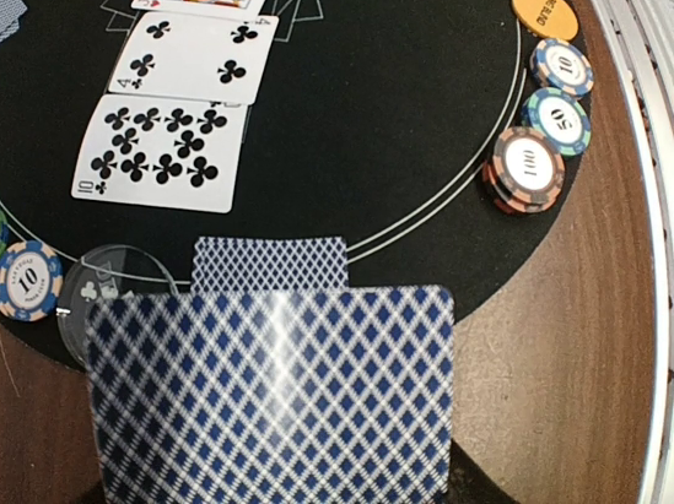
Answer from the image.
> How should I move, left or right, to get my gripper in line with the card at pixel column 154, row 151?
Left
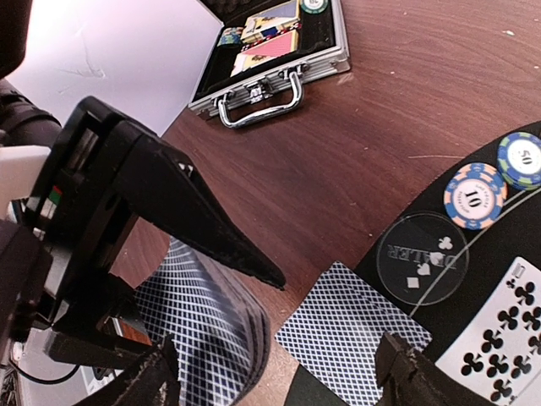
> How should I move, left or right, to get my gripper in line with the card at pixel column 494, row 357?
Right
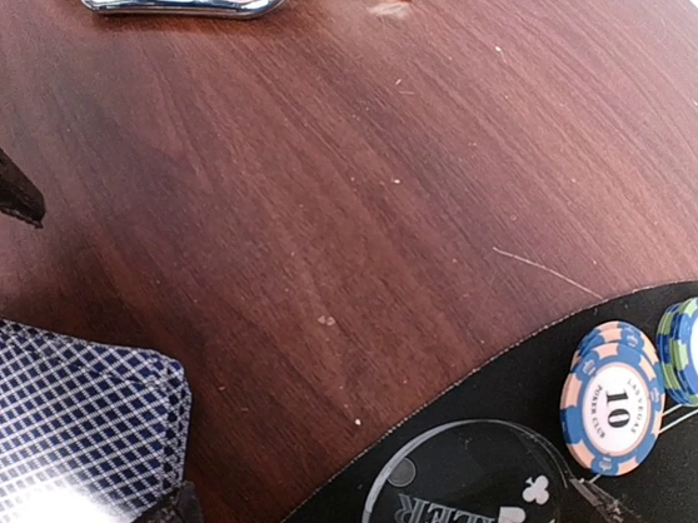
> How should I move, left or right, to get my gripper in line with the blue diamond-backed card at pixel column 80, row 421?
Left
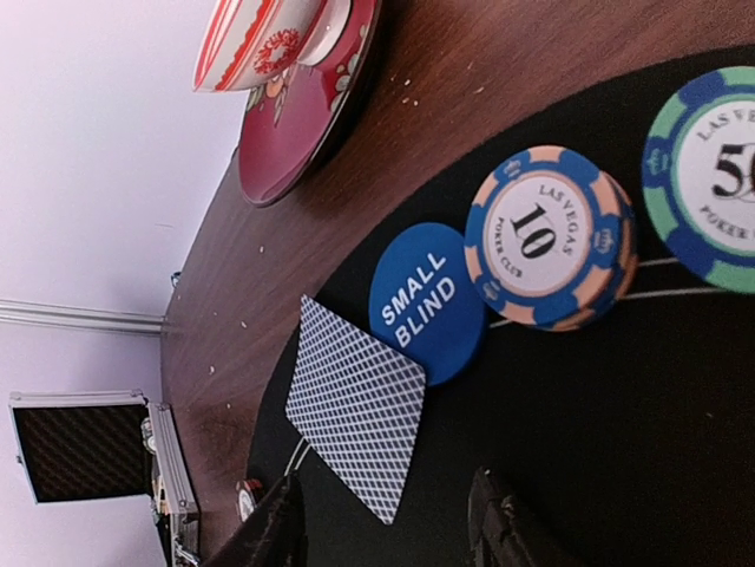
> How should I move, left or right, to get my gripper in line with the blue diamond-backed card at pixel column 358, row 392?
Left
